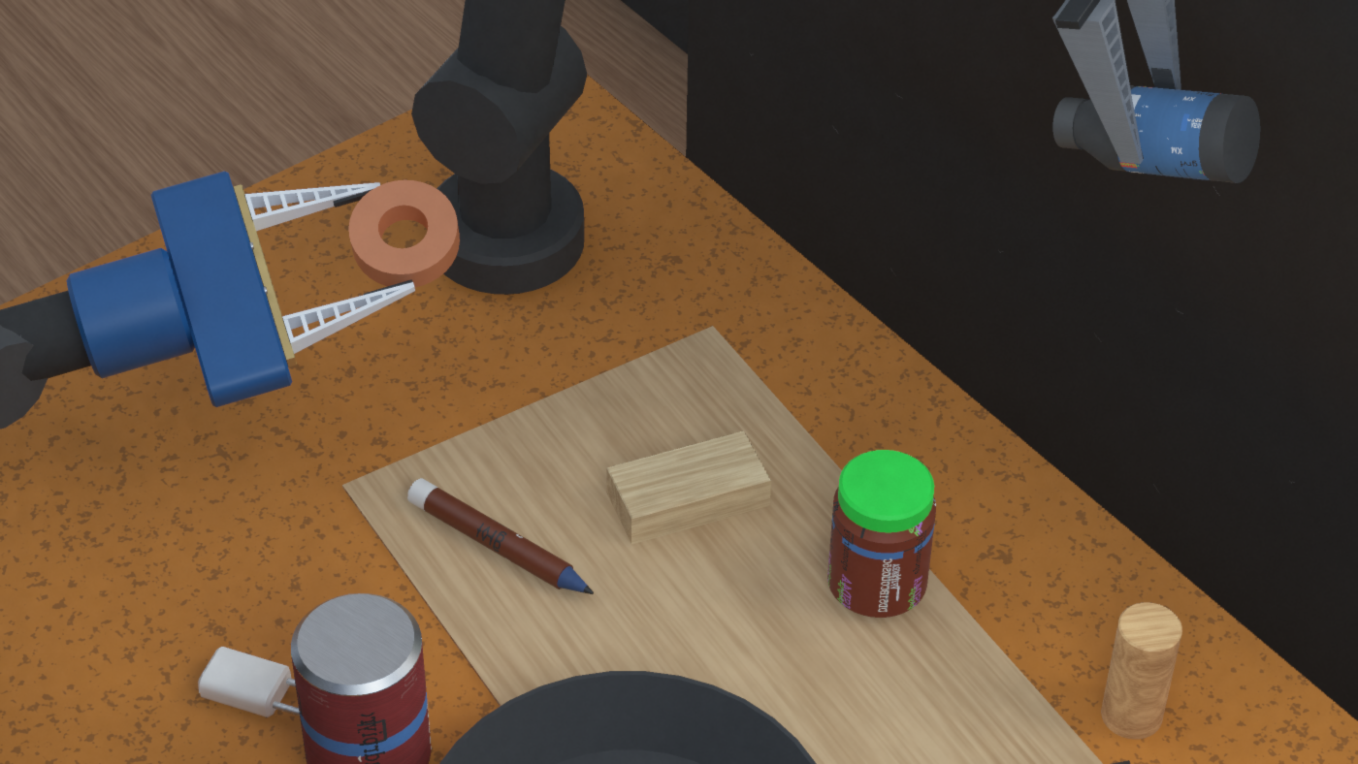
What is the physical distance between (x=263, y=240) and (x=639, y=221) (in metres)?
0.267

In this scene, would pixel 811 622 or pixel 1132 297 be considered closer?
pixel 811 622

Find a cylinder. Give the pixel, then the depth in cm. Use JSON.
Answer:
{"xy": [1141, 670], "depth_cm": 161.1}

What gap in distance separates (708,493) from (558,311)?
22.0 centimetres

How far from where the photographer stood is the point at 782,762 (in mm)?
1601

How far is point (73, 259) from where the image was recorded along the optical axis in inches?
116.88

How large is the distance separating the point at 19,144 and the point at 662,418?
148.5 cm

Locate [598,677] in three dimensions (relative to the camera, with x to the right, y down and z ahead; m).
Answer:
(-0.047, 0.174, 1.626)

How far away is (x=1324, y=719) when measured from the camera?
5.479 ft

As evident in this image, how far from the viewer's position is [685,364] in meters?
1.871

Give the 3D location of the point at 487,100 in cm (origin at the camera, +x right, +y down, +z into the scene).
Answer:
(-12.4, -18.3, 179.8)

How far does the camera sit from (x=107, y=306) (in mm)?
1721

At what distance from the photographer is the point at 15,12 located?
326.4 cm

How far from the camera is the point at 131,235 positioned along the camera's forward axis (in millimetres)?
2996

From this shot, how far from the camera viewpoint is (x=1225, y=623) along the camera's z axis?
5.648 ft

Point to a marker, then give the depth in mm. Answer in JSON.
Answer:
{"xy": [496, 536], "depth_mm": 1740}

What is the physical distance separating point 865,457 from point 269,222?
0.420 m

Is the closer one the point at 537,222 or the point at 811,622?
the point at 811,622

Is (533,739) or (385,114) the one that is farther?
(385,114)
